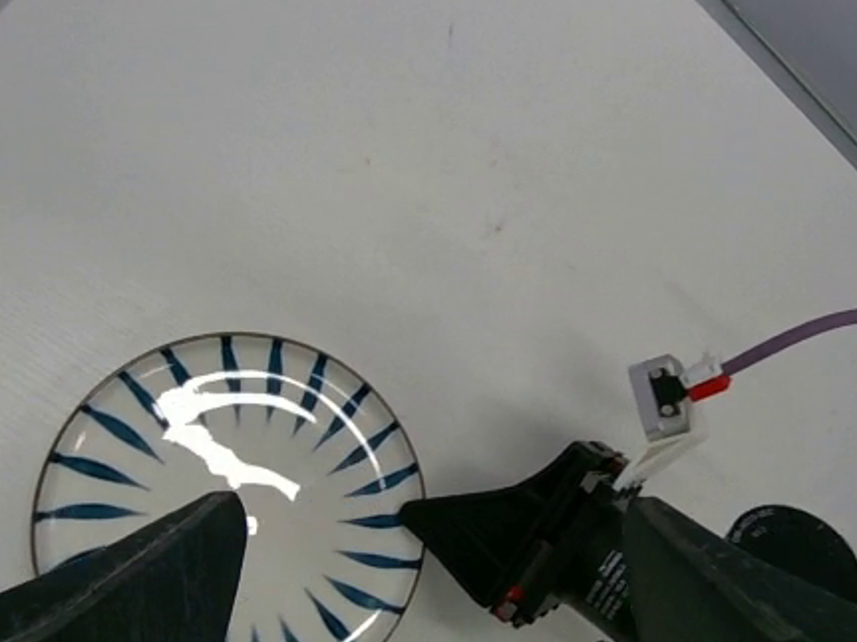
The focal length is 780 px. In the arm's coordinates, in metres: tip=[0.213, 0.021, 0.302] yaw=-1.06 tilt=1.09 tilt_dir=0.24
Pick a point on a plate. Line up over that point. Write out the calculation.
Plate: at (257, 416)
Going straight down, the gripper lands at: (203, 519)
Error right in the image ≈ 0.025 m
Error up in the image ≈ 0.056 m
Image right, in the arm's axes = (cos(yaw), sin(yaw)) = (cos(-1.06), sin(-1.06)) = (0.489, -0.872)
Image up, in the arm's axes = (-sin(yaw), cos(yaw)) = (0.872, 0.489)
Move = error right * image right + error up * image up = 0.025 * (0.489, -0.872) + 0.056 * (0.872, 0.489) = (0.061, 0.006) m
New position = tip + move = (0.213, 0.021) + (0.061, 0.006) = (0.274, 0.027) m
Length of the move = sqrt(0.061^2 + 0.006^2) = 0.061 m
Lined up to begin with (within 0.02 m)? 0.061 >= 0.02, so no
